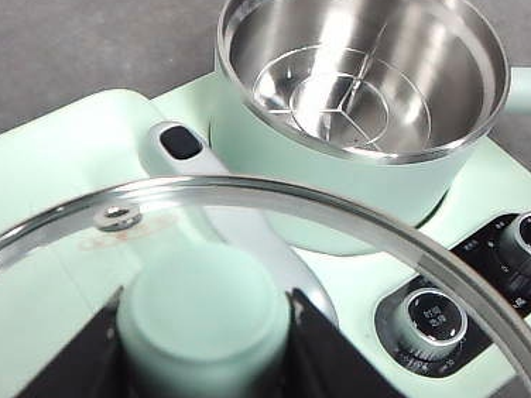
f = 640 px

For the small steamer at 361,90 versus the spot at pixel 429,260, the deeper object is the small steamer at 361,90.
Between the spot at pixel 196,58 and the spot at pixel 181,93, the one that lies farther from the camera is the spot at pixel 196,58.
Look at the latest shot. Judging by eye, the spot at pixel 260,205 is 7.5 in from the camera.
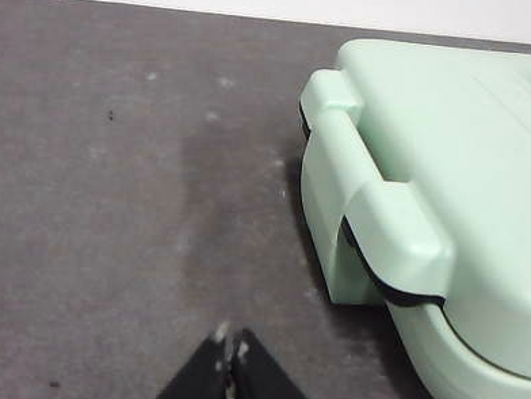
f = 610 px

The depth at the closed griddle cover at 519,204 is 9.6 in.
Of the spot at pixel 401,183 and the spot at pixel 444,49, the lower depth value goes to the spot at pixel 401,183.
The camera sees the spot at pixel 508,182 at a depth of 10.2 in.
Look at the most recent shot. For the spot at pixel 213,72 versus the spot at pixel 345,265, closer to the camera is the spot at pixel 345,265.
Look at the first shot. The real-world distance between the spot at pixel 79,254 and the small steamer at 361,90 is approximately 8.1 in.
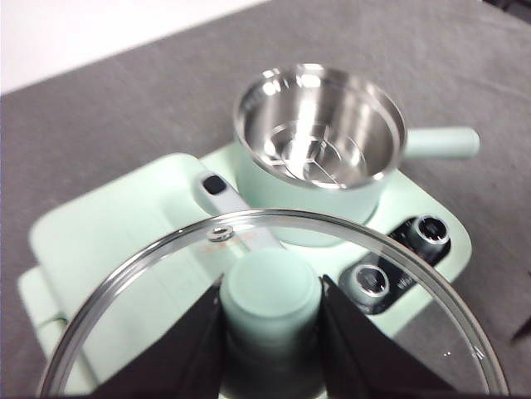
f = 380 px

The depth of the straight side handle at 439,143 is 14.6 in.
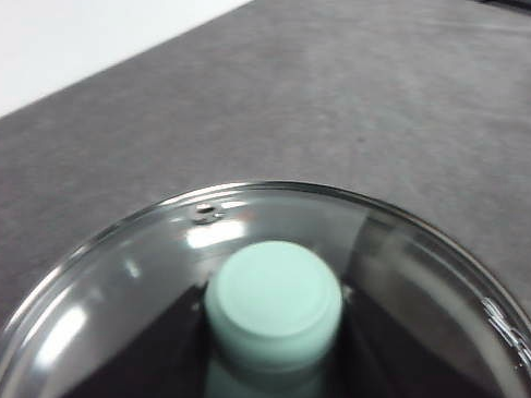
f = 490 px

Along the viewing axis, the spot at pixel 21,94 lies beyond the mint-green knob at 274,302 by 15.2 in.
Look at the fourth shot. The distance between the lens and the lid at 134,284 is 6.4 in.
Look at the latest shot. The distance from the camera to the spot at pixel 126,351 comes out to 3.5 in.
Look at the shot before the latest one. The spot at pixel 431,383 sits 2.7 in from the camera.
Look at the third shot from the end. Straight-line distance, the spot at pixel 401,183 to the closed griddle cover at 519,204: 1.8 in.
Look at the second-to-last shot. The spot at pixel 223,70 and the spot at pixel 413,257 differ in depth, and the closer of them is the spot at pixel 413,257.
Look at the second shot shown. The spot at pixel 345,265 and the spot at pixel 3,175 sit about 8.3 in from each other.
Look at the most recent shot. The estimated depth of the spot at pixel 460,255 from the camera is 6.5 in.
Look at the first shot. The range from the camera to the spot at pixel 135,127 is 14.4 in.
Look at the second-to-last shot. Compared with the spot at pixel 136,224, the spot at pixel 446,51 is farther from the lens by 13.8 in.
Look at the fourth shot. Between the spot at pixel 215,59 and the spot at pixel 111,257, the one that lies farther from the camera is the spot at pixel 215,59.
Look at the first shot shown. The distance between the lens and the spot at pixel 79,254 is 12.4 in.
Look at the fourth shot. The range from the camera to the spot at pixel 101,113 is 19.0 in.
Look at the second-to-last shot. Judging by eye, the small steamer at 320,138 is 16.0 in from the camera.
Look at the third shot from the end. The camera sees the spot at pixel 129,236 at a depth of 13.0 in.
